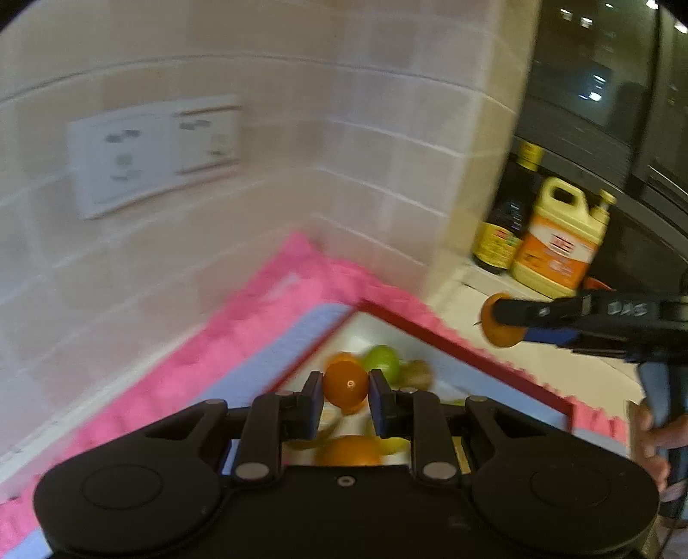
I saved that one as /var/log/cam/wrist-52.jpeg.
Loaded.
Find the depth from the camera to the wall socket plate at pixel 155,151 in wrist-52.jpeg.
about 22 cm

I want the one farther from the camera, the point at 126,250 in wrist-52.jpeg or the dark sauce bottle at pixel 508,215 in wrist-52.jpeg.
the dark sauce bottle at pixel 508,215 in wrist-52.jpeg

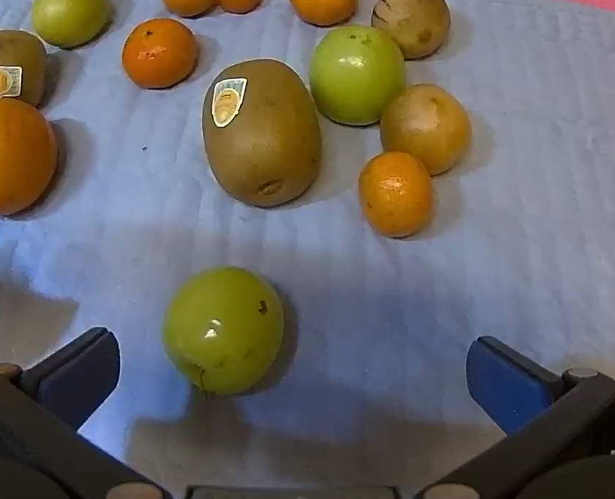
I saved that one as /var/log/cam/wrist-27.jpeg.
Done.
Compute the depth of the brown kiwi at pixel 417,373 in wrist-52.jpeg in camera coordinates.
about 35 cm

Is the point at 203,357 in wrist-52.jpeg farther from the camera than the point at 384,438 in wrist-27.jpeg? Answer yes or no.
yes

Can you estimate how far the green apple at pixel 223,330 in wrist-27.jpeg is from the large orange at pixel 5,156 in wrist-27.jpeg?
about 13 cm

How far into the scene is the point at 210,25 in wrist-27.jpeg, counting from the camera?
about 30 cm

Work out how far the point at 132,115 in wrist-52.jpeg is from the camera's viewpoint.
about 19 cm

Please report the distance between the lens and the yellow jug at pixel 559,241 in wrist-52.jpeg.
about 49 cm

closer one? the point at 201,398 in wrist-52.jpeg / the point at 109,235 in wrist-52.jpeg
the point at 109,235 in wrist-52.jpeg

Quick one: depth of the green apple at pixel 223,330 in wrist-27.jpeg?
about 19 cm

